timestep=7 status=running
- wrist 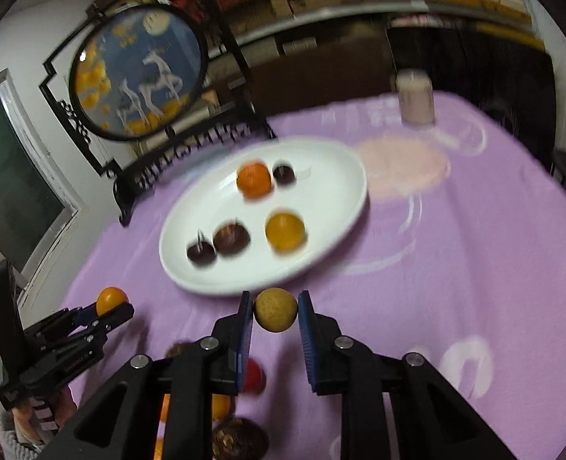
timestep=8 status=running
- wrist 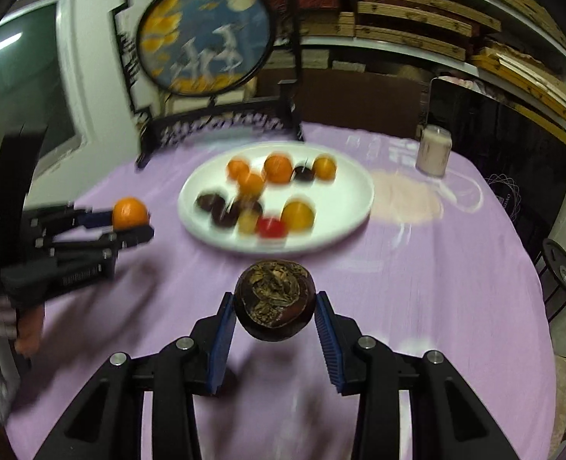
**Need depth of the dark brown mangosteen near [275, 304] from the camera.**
Estimated at 10.2 cm.

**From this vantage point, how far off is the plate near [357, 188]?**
The camera is 31.1 cm from the plate near [357, 188].

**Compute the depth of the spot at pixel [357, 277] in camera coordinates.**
It's about 22.4 cm away.

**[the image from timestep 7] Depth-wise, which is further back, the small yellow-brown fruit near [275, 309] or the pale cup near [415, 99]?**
Looks like the pale cup.

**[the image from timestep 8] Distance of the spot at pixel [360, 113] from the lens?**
That's 98.6 cm.

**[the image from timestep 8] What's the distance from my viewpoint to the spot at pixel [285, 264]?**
The depth is 11.7 cm.

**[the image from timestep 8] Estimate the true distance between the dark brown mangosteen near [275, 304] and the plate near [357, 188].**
That's roughly 25.2 cm.

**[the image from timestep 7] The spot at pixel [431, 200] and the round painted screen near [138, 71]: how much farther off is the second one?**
Looks like 10.6 cm.

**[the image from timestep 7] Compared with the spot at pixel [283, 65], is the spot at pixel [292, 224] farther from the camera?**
No

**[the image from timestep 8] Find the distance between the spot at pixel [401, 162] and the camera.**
42.7 cm from the camera.

